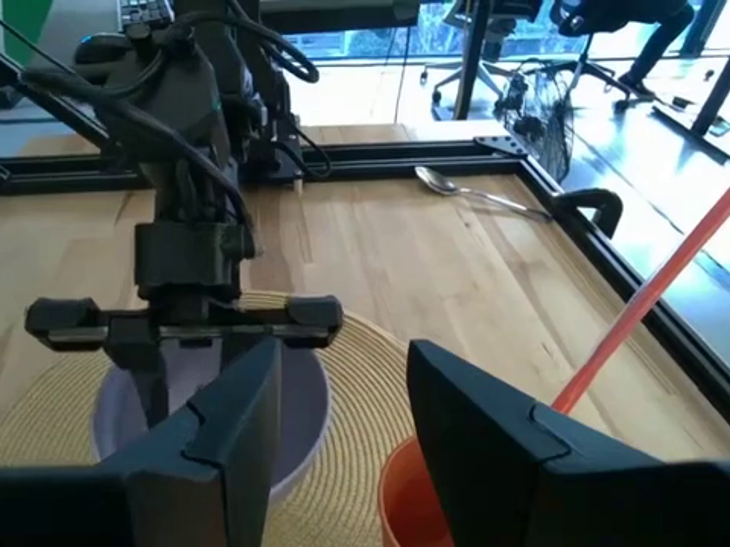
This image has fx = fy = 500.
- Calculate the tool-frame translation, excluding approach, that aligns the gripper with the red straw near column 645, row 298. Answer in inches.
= 5.3 right and 1.1 down
